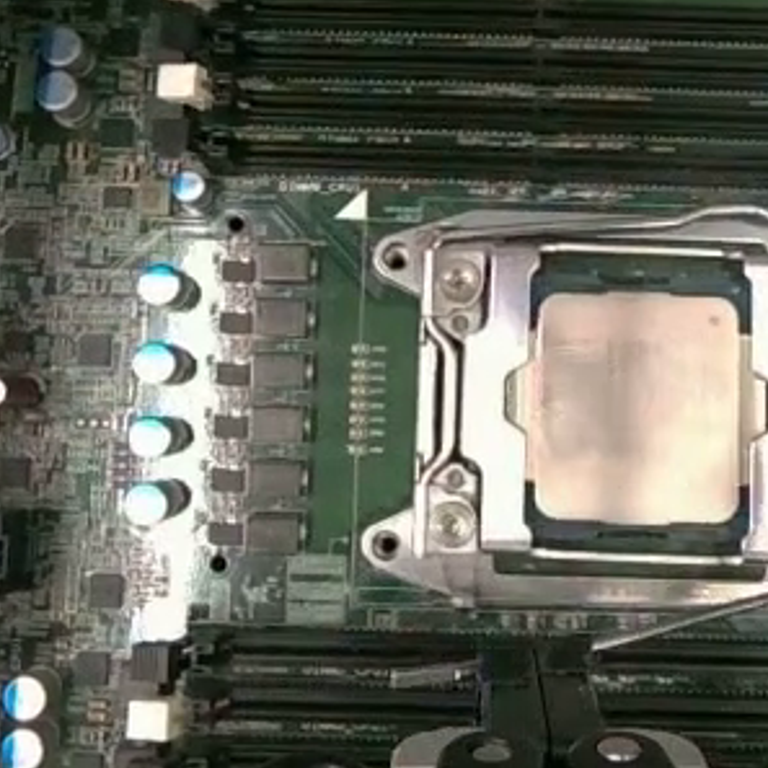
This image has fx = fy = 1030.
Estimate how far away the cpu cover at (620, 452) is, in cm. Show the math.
Real size ≈ 7.6 cm
Opposite edges: (614, 607), (631, 217)
Size in the image = √((631 - 614)² + (607 - 217)²) = 390 px
Depth = focal length × real size / size in the image = 1030 × 7.6 / 390 = 20.1 cm
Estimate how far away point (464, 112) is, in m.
0.206
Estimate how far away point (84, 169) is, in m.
0.205
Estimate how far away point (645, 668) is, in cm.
19.4
